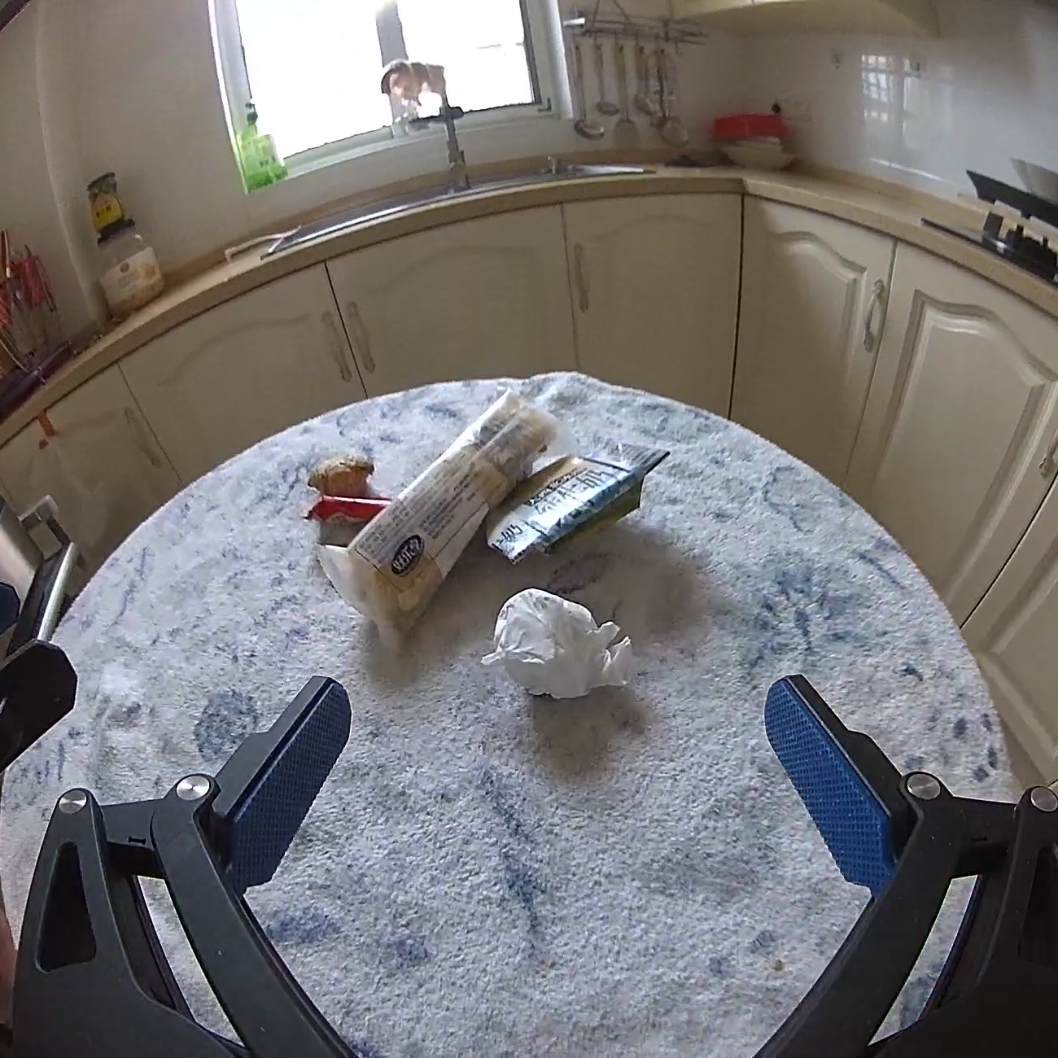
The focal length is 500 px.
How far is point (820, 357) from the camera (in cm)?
82.1
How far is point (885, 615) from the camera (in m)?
0.174
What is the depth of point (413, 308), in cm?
75.4
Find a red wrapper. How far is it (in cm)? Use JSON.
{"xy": [344, 508], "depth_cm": 23.6}
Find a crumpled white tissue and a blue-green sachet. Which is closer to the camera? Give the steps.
Crumpled white tissue: at (560, 642), depth ≈ 15.9 cm
Blue-green sachet: at (573, 501), depth ≈ 19.9 cm
Compare the depths: 15.9 < 19.9
Answer: crumpled white tissue
